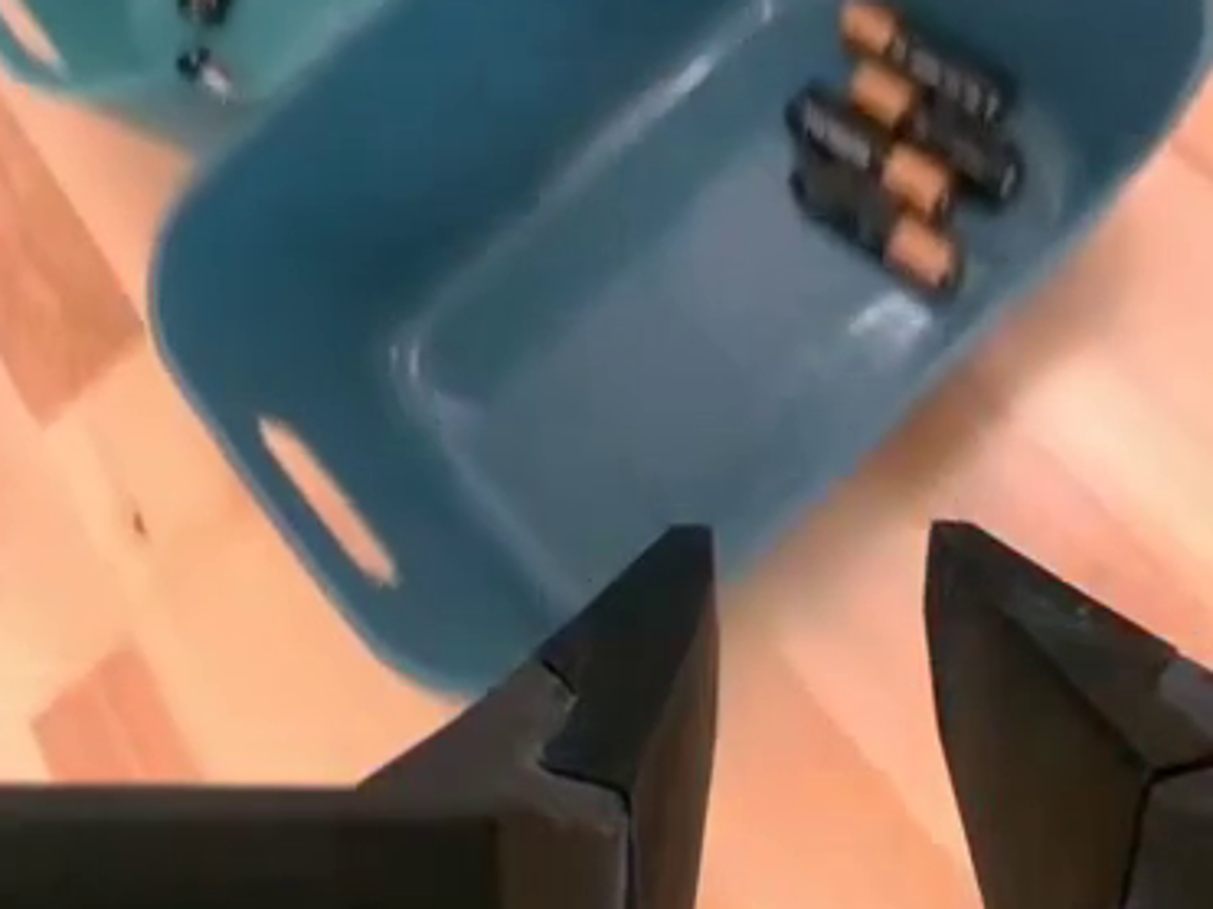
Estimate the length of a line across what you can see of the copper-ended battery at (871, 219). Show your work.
Real size ≈ 4.9 cm
Edges: (799, 171), (960, 277)
Size in the image = √((960 − 799)² + (277 − 171)²) = 193 px
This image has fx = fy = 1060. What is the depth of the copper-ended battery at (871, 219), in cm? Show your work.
Distance = focal length × real size ÷ size in the image = 1060 × 4.9 ÷ 193 = 26.9 cm
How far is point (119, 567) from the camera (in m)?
0.304
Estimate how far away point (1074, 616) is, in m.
0.082
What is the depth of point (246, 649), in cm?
28.8
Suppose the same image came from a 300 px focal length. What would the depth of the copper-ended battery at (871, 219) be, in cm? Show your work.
Distance = focal length × real size ÷ size in the image = 300 × 4.9 ÷ 193 = 7.6 cm
